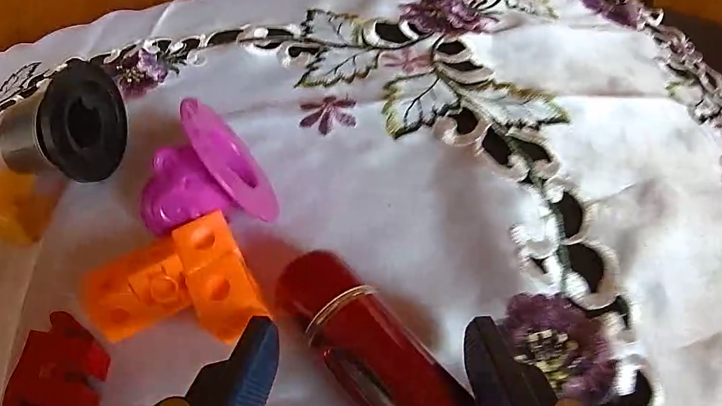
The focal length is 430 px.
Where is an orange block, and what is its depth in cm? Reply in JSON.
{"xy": [170, 283], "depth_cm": 13.0}
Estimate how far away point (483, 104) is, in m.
0.20
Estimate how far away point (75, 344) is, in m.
0.12
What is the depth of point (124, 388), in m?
0.12
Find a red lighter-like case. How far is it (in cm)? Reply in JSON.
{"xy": [373, 353], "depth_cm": 11.0}
